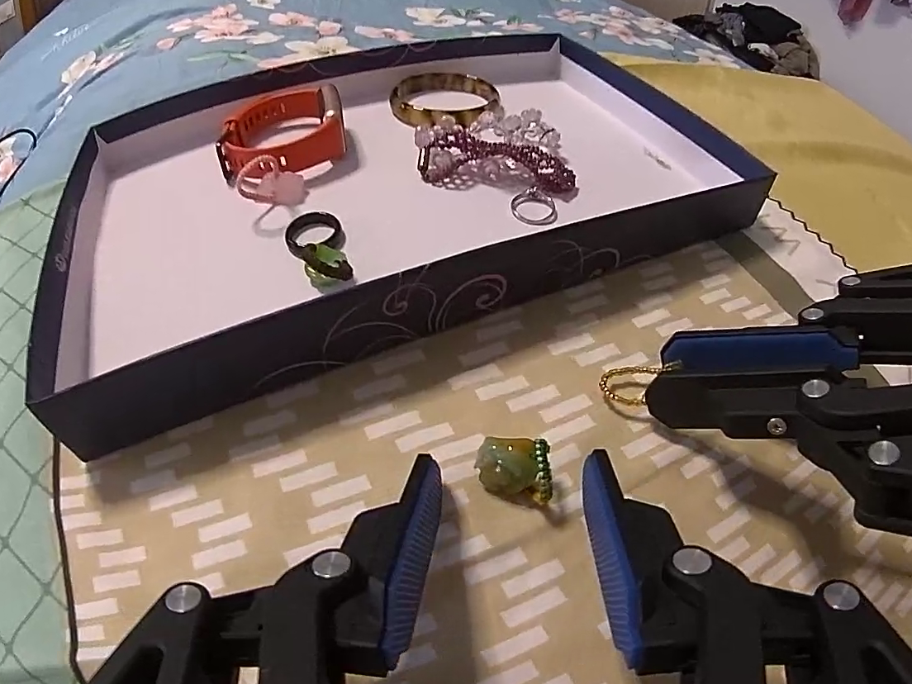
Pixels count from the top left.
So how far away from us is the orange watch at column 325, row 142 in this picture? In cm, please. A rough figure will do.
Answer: 20 cm
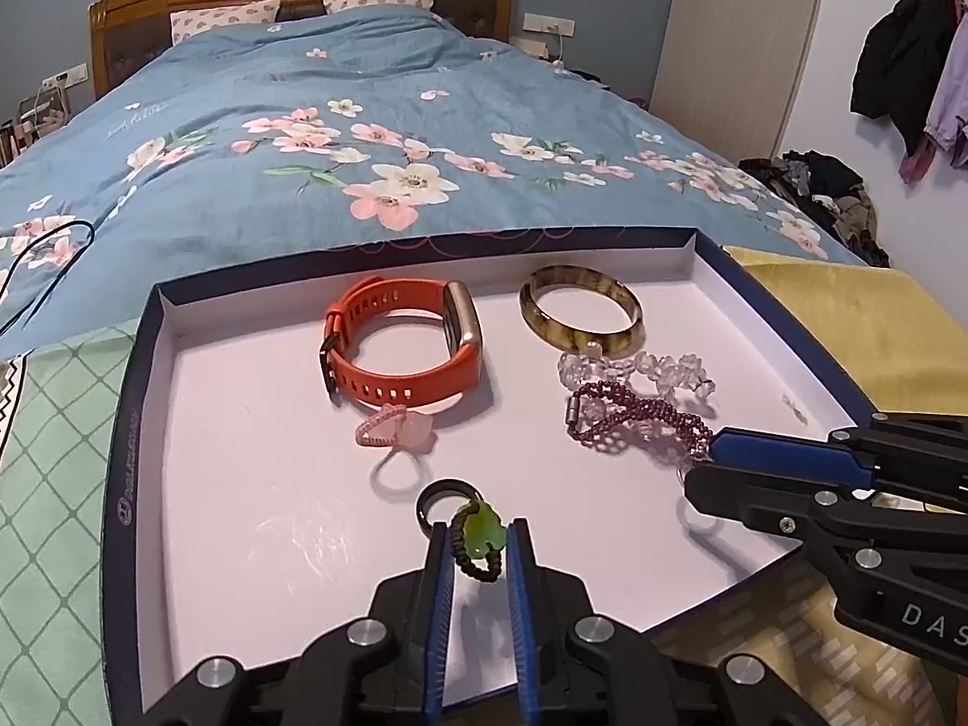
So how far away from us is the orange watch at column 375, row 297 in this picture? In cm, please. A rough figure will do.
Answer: 21 cm
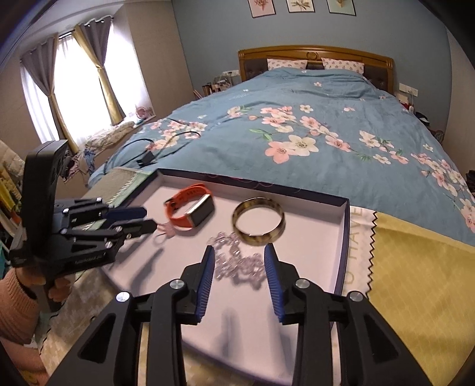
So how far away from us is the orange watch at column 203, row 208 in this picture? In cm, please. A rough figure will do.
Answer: 22 cm
